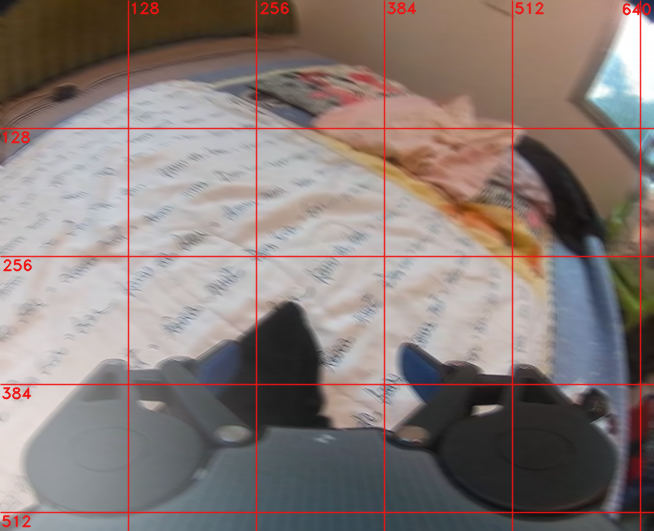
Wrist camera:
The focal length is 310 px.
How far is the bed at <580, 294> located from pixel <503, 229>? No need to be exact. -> approximately 248 mm
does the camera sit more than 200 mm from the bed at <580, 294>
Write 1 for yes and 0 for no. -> 1
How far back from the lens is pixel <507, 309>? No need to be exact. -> approximately 354 mm
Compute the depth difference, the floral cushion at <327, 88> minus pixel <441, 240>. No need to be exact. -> approximately 375 mm
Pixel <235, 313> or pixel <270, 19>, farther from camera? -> pixel <270, 19>
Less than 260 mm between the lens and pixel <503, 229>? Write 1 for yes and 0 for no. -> 0
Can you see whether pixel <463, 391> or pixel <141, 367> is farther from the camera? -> pixel <141, 367>
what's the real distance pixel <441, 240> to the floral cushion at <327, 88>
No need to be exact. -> approximately 648 mm
